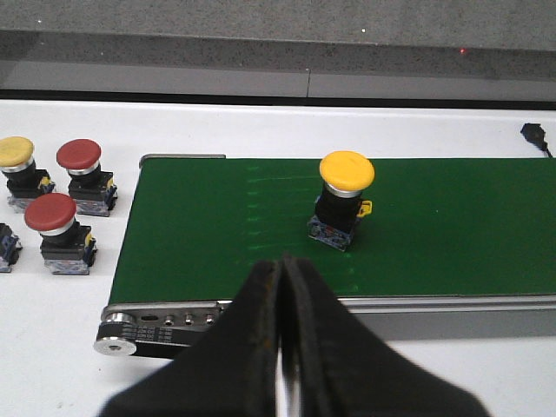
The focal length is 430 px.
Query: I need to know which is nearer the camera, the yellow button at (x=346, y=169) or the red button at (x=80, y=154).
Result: Should be the yellow button.
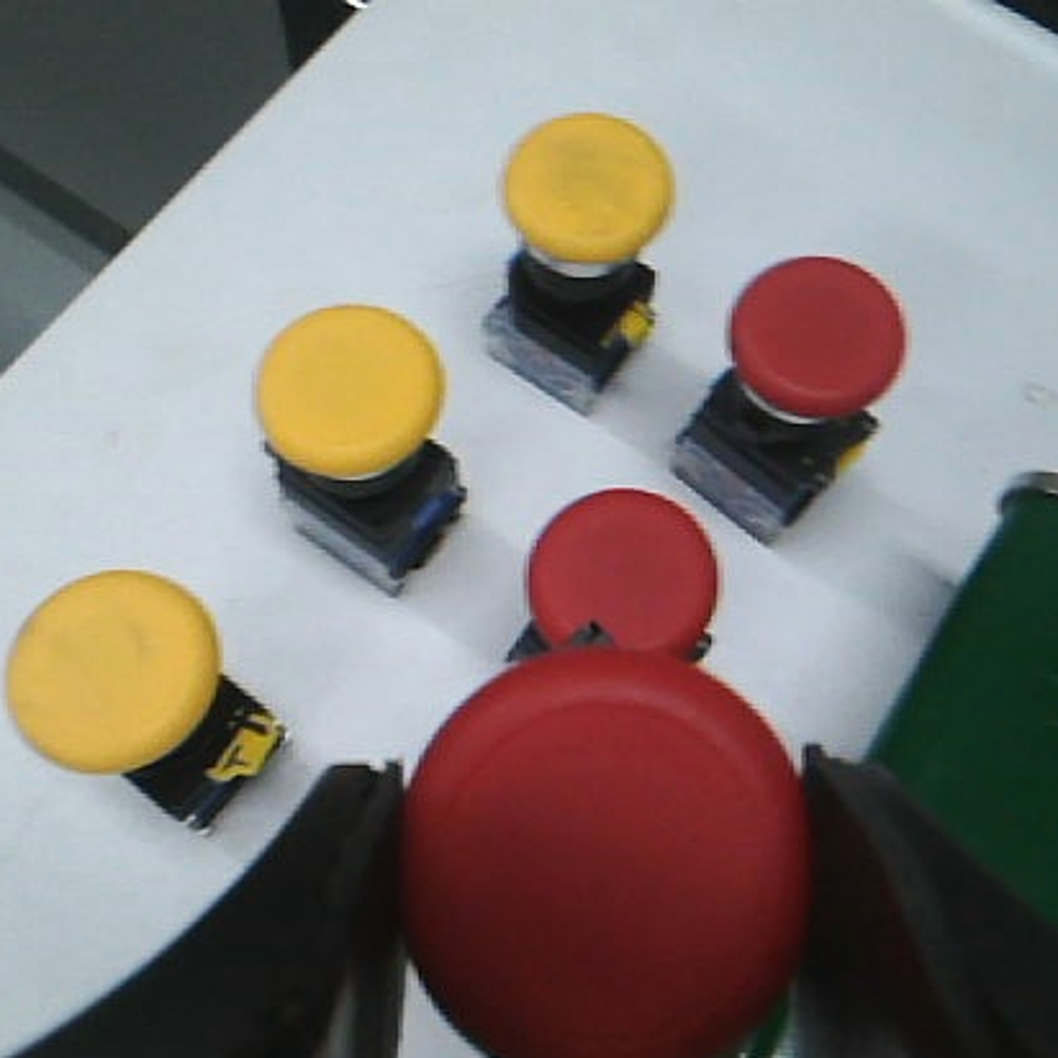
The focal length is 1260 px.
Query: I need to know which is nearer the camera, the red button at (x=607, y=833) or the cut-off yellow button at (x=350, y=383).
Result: Should be the red button.
